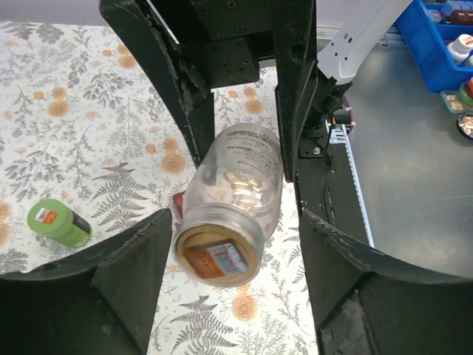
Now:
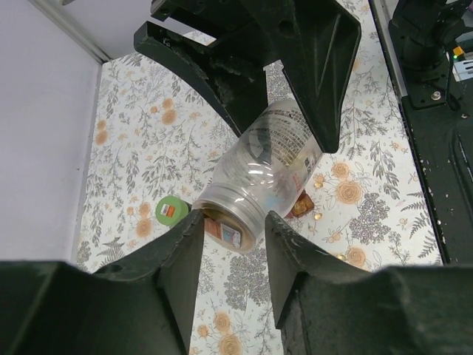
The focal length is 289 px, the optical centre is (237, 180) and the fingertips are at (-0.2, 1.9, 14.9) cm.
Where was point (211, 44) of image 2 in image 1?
[179, 45]
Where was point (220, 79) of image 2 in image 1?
[185, 84]
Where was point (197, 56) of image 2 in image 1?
[170, 50]
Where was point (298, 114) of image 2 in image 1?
[270, 139]
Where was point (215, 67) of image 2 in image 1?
[182, 70]
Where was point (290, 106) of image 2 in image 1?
[259, 130]
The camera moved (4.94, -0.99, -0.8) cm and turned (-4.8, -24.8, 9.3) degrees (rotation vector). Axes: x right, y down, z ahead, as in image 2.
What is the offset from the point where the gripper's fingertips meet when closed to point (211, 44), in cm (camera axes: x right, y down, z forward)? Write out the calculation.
Match in image 1: (179, 45)
Lens distortion: small
Without the rotation = (179, 45) rotated by (4.8, 24.8, -9.3) degrees = (282, 17)
Disparity in x = 282 - 211 = 71 px
Pixels from centre = 282 - 237 = 45 px
Depth = (focal length * move right - pixels from centre * move ahead) / disparity = (289 * 4.94 - 45 * (-0.8)) / 71 = (1427.66 - (-36)) / 71 = 1463.66 / 71 = 20.6 cm
Right of the camera = (x - centre x) * depth / focal length = (211 - 237) * 20.6 / 289 = -1.9 cm
Down from the camera = (y - centre y) * depth / focal length = (44 - 180) * 20.6 / 289 = -9.7 cm
From the fingertips = (right, down, depth) - fingertips = (-1.9, -9.7, 20.6) - (-0.2, 1.9, 14.9) = (-1.7, -11.6, 5.7) cm
Would closing now pinch that exact spot? no
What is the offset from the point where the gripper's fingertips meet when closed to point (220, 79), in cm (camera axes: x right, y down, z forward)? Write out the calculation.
Match in image 1: (185, 84)
Lens distortion: small
Without the rotation = (185, 84) rotated by (4.8, 24.8, -9.3) degrees = (294, 55)
Disparity in x = 294 - 220 = 74 px
Pixels from centre = 294 - 237 = 57 px
Depth = (focal length * move right - pixels from centre * move ahead) / disparity = (289 * 4.94 - 57 * (-0.8)) / 74 = (1427.66 - (-45.6)) / 74 = 1473.26 / 74 = 19.9 cm
Right of the camera = (x - centre x) * depth / focal length = (220 - 237) * 19.9 / 289 = -1.2 cm
Down from the camera = (y - centre y) * depth / focal length = (79 - 180) * 19.9 / 289 = -7.0 cm
From the fingertips = (right, down, depth) - fingertips = (-1.2, -7.0, 19.9) - (-0.2, 1.9, 14.9) = (-1.0, -8.9, 5.0) cm
Would closing now pinch that exact spot? no
